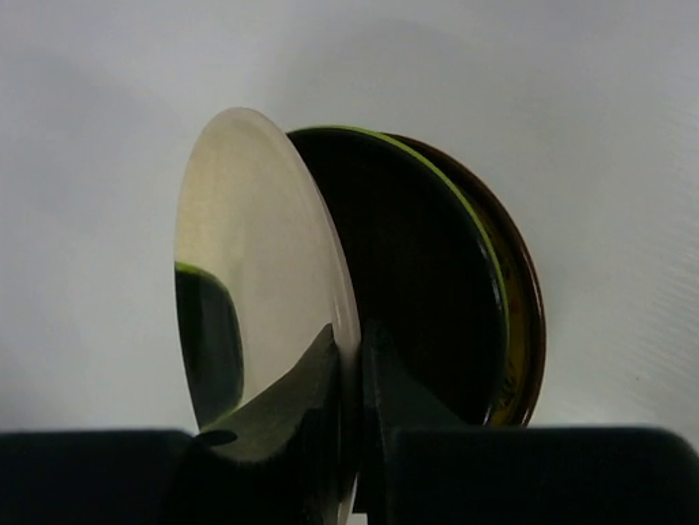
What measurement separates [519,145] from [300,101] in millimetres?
106

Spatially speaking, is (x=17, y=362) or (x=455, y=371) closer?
(x=455, y=371)

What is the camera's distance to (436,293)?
0.174 metres

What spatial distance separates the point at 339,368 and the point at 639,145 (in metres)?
0.145

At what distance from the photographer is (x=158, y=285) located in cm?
31.4

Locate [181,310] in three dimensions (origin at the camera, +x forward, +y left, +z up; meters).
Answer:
(0.232, 0.071, -0.020)

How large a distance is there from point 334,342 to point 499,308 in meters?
0.065

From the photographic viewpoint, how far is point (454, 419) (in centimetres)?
8.1

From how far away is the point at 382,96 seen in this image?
0.770 feet

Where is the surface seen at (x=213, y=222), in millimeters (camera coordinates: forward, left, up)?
(213, 53, 15)

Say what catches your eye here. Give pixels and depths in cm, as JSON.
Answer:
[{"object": "black plate", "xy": [414, 276], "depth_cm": 17.7}, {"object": "tan plate", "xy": [258, 262], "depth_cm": 19.3}]

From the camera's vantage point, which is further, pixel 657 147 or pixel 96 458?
pixel 657 147

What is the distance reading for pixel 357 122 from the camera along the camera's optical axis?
242 millimetres

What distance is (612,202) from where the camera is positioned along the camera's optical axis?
19.2 centimetres

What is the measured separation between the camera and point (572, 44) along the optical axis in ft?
0.637

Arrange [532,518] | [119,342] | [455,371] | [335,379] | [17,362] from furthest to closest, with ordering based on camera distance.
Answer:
1. [17,362]
2. [119,342]
3. [455,371]
4. [335,379]
5. [532,518]

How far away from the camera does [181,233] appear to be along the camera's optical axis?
0.229 metres

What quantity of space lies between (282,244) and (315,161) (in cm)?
3.7
